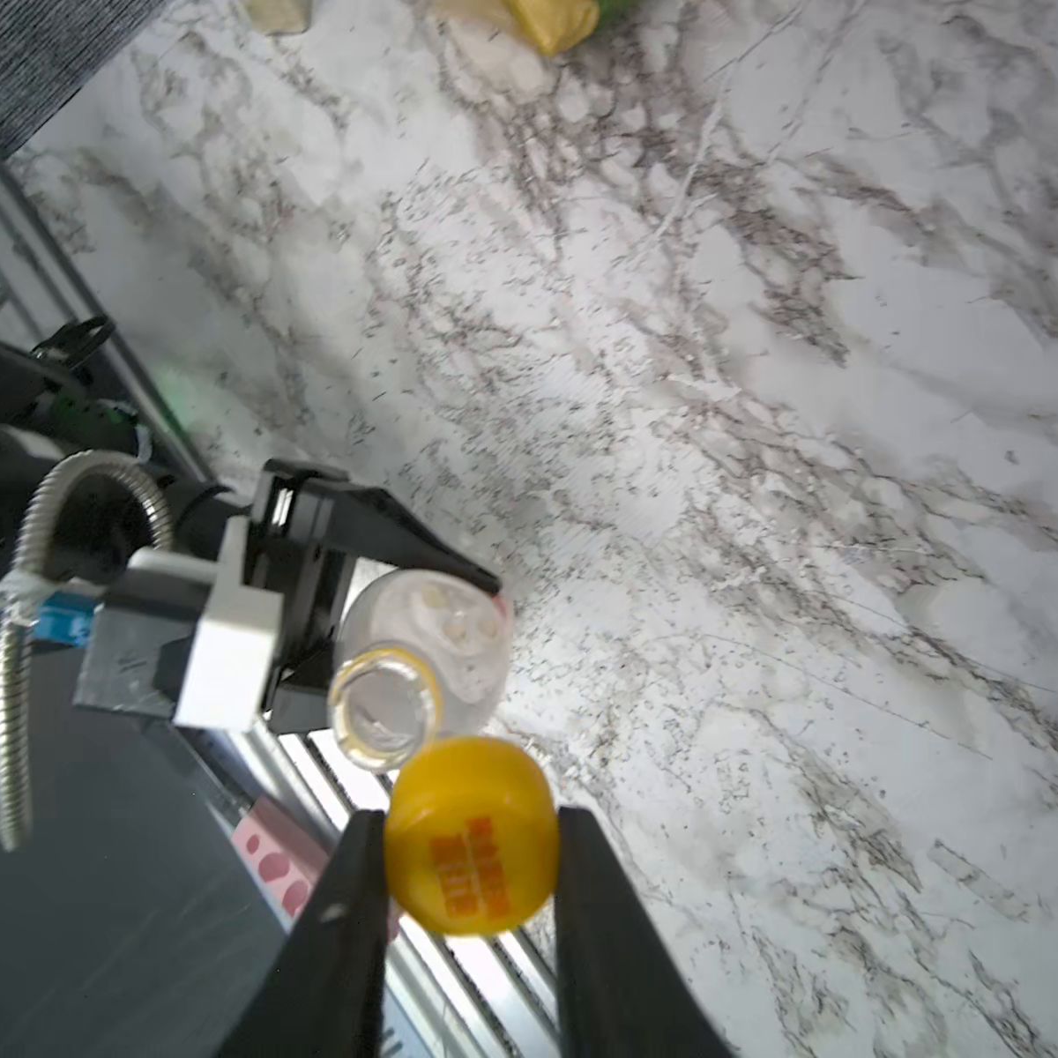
The range from the camera to the orange-yellow cap is 9cm.
Looking through the camera, the bottle at column 427, row 629 is about 20cm away.
In the real scene, the bottle at column 427, row 629 and the orange-yellow cap at column 473, row 821 are separated by 12cm, point to point.
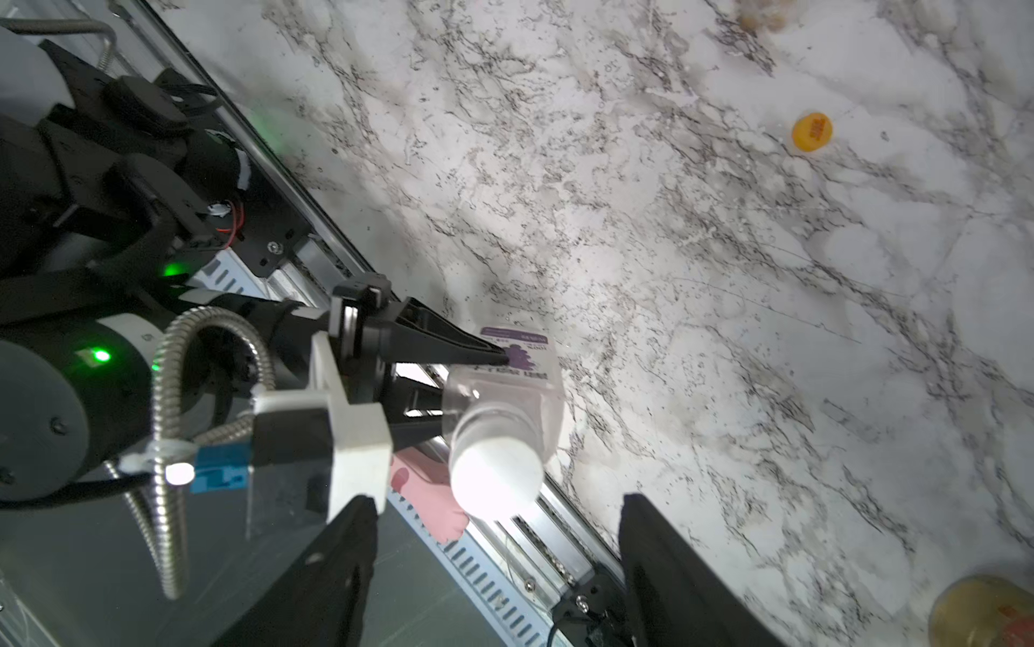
The range from the camera to the white cap is 15cm.
Looking through the camera, the squarish bottle at column 490, row 407 is about 16cm away.
